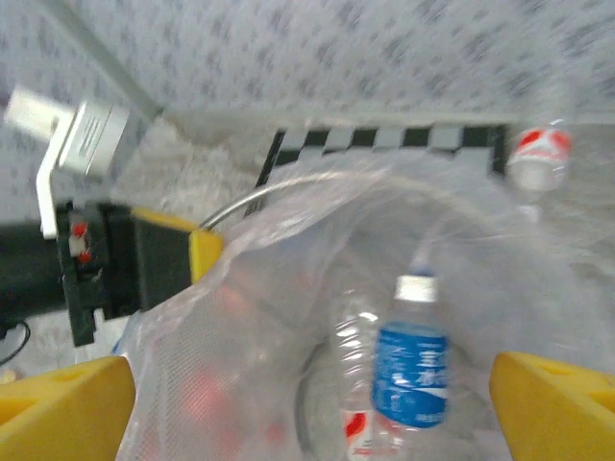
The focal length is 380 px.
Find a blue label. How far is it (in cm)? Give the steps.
Pixel: (410, 369)
Opposite edges: (406, 424), (414, 336)
Size in the image = √((414 − 406)² + (424 − 336)²) = 88 px
Physical size ≈ 6.6 cm
Distance = focal length × physical size / size in the image = 380 × 6.6 / 88 = 28.5 cm
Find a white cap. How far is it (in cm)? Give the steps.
Pixel: (419, 288)
Opposite edges: (396, 287), (437, 290)
Size in the image = √((437 − 396)² + (290 − 287)²) = 41 px
Physical size ≈ 3.2 cm
Distance = focal length × physical size / size in the image = 380 × 3.2 / 41 = 29.7 cm
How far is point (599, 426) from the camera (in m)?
0.061
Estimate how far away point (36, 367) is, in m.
0.625
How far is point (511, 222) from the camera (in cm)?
19.9
